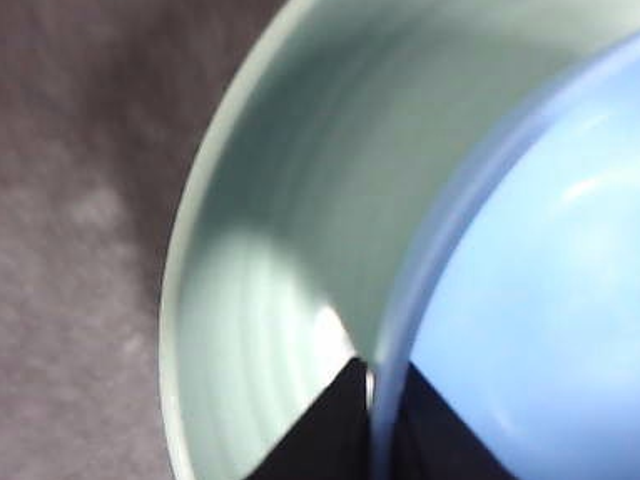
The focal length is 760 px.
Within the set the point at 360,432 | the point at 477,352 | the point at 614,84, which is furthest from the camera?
the point at 477,352

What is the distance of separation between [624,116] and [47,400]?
5.23 inches

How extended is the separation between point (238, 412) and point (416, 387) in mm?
57

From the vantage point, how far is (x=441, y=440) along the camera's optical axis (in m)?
0.09

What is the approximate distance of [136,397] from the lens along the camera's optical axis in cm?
17.0

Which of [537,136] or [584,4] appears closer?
[537,136]

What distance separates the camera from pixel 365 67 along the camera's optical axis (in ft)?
0.50

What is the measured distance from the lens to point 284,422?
0.538 ft

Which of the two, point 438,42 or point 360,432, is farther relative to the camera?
point 438,42

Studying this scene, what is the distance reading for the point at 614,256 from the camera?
16.1cm

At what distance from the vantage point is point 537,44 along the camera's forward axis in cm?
15.7

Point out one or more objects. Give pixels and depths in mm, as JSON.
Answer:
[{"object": "plate", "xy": [335, 127], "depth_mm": 155}, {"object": "bowl", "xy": [637, 296], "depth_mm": 164}]

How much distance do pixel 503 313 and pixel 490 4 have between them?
2.56 inches

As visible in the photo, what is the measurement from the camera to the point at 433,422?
0.320 feet

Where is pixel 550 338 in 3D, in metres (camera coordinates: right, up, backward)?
(0.050, -0.022, -0.163)

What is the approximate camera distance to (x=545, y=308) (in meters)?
0.16

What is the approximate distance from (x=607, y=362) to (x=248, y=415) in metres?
0.08

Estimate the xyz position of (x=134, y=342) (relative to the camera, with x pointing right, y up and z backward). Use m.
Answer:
(-0.039, -0.021, -0.167)
